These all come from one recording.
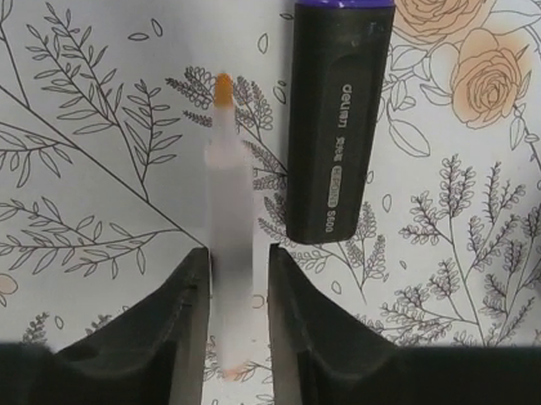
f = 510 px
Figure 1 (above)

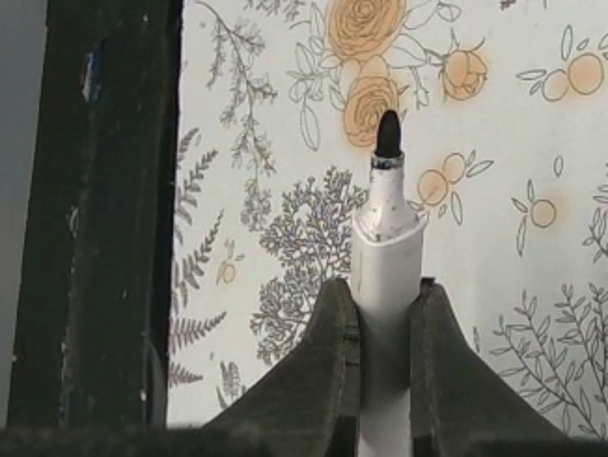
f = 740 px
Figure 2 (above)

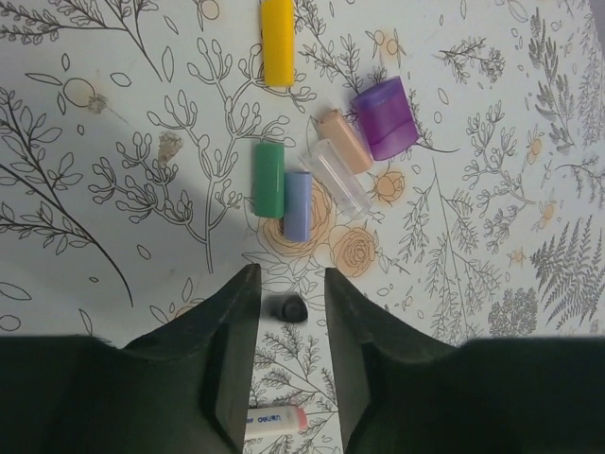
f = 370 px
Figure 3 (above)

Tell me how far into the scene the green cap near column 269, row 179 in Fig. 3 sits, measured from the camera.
Approximately 150 mm
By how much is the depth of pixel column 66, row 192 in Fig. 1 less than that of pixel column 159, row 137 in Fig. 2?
215 mm
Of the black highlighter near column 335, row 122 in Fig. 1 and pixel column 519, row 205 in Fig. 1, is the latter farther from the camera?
Yep
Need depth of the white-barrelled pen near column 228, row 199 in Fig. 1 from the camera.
Approximately 147 mm
